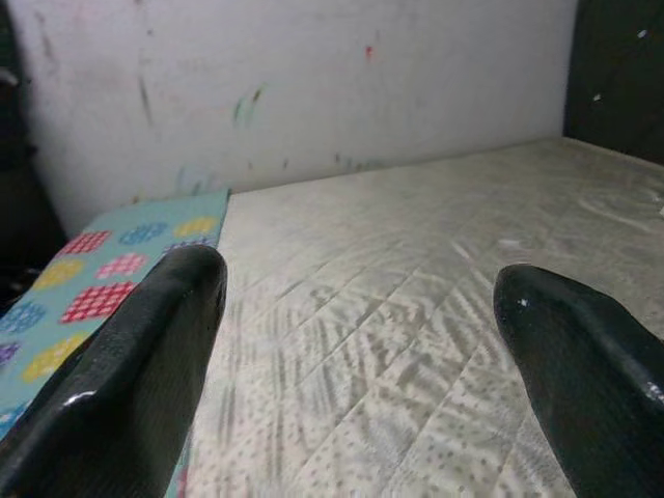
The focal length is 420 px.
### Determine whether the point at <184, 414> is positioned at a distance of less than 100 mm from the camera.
Yes

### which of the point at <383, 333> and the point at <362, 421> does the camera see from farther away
The point at <383, 333>

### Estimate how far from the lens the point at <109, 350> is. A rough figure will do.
62 mm

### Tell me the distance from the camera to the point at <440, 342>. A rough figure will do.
644 mm

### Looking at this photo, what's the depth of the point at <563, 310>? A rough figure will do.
76 mm

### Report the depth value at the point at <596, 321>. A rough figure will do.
71 mm

